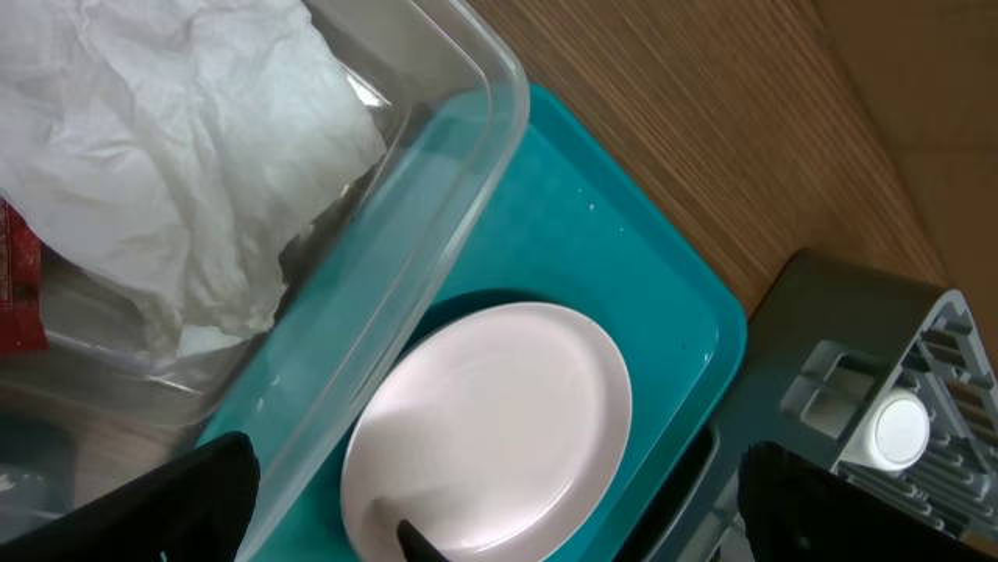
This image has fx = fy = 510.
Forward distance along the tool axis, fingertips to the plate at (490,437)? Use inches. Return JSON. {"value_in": 6.4}
